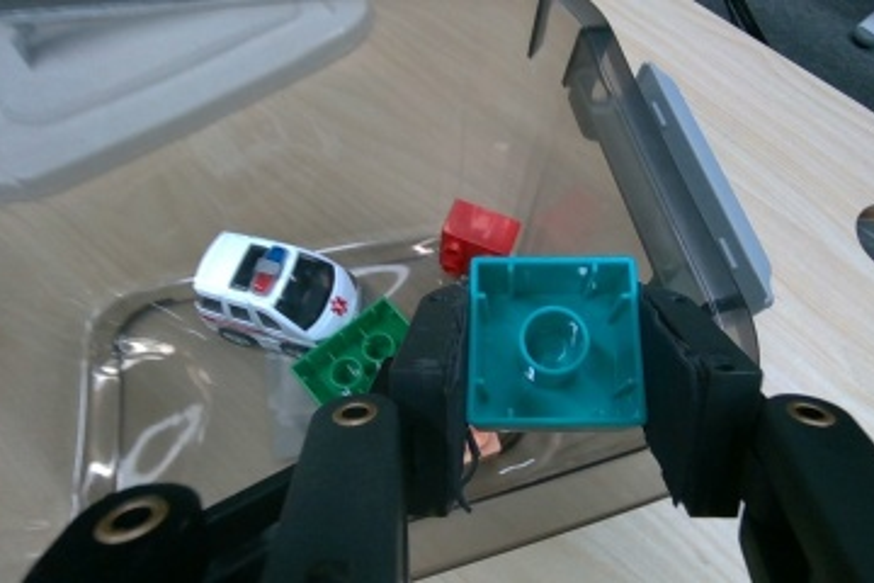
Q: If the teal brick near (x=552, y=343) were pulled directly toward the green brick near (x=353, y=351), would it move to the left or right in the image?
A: Left
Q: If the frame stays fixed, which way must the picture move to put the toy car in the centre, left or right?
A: Right
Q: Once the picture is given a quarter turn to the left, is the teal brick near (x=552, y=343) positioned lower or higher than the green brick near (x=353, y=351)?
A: Higher
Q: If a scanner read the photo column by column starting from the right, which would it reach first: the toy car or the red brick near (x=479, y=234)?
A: The red brick
